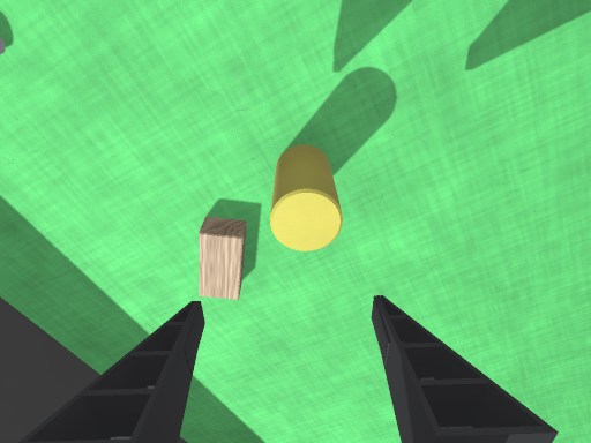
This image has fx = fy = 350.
Nearer to camera: the cylinder at pixel (305,200), or the spot at (432,272)? Reply in plain English.
Answer:
The cylinder at pixel (305,200) is in front.
Range to the block at pixel (221,257) in meters? Round it. Reply in plain English.
Answer:
Its depth is about 0.25 meters.
Could you estimate how far the spot at (330,432) is from the camera in meters? Round it. Reply in plain English.
Answer:
The camera is 0.41 meters from the spot at (330,432).
How far off is the spot at (193,145) from whoever took this picture in meters? Round it. Reply in plain English.
Answer:
I'd say 0.23 meters.
So how far away from us is the spot at (511,234) in this picture in meters? Round it. Reply in plain English.
Answer:
Approximately 0.27 meters.
is the spot at (498,137) closer than 0.13 meters to the camera
Write 1 for yes and 0 for no.
Answer:
0
Based on this photo, what's the distance between the spot at (493,85) and the cylinder at pixel (305,200) in meters? Round it. Reply in plain English.
Answer:
Close to 0.14 meters.
